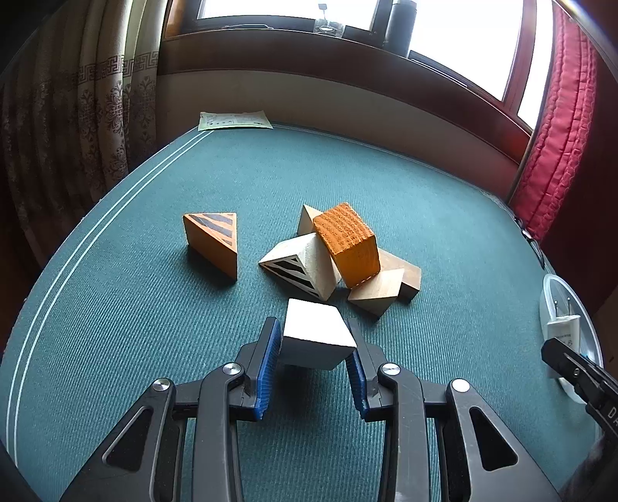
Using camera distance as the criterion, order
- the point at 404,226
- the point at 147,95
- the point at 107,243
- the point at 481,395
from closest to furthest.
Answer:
the point at 481,395
the point at 107,243
the point at 404,226
the point at 147,95

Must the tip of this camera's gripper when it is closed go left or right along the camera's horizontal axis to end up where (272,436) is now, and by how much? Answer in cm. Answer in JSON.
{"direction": "left", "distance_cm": 1.9}

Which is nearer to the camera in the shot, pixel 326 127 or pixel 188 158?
pixel 188 158

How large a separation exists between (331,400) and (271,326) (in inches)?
2.25

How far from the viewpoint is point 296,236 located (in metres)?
0.21

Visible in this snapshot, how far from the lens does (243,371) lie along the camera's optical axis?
3.08 inches

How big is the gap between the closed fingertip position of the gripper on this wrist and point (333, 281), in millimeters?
50

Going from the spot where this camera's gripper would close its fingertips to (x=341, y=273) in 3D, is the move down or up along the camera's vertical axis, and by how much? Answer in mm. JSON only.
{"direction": "up", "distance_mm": 27}

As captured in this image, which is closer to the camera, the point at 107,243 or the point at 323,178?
the point at 107,243

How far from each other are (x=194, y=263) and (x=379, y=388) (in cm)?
15.1

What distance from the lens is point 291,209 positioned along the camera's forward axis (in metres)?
0.24

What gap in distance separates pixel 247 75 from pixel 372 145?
1.120 ft

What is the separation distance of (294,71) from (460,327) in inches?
22.42

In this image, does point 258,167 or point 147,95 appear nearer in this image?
point 258,167

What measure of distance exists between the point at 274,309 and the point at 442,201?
337mm

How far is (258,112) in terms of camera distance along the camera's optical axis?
0.46m

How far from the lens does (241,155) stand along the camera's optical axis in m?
0.31

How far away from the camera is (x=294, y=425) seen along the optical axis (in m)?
0.10

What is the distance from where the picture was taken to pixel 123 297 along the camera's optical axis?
0.425ft

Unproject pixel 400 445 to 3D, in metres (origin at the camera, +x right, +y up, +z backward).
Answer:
(0.024, -0.049, -0.046)

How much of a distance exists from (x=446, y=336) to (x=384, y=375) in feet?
0.41

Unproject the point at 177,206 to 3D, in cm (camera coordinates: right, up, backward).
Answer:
(-13.1, 5.5, -20.6)

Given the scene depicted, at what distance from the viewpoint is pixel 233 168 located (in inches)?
10.86

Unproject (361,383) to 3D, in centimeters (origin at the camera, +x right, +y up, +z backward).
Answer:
(1.9, -4.3, -7.6)

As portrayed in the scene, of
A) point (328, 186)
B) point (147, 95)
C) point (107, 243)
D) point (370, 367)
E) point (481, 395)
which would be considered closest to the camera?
point (370, 367)

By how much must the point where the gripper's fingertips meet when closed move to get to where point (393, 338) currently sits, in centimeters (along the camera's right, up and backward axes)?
(6.0, -2.0, -2.5)

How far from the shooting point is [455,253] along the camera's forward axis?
248 mm
